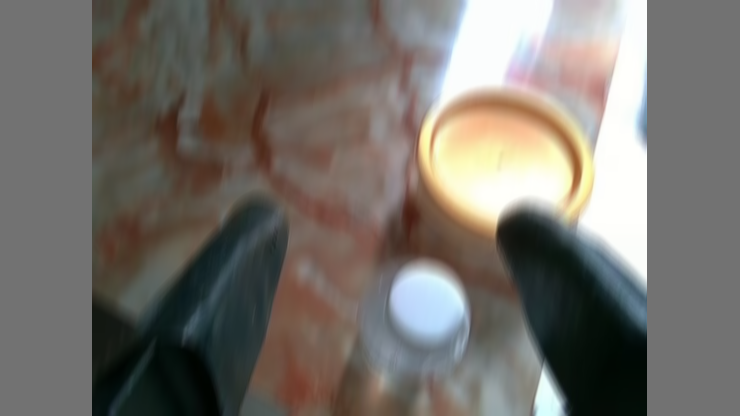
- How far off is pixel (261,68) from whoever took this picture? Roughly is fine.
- 36 cm
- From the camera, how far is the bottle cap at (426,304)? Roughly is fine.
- 13 cm
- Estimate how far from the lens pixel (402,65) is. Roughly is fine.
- 37 cm
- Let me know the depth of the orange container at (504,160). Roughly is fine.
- 26 cm
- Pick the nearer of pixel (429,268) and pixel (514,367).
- pixel (429,268)
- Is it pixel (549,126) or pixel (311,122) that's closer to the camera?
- pixel (549,126)
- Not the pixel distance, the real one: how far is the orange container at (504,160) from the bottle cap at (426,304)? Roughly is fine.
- 16 cm
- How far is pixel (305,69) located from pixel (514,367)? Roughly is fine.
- 33 cm
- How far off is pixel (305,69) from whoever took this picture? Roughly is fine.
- 36 cm
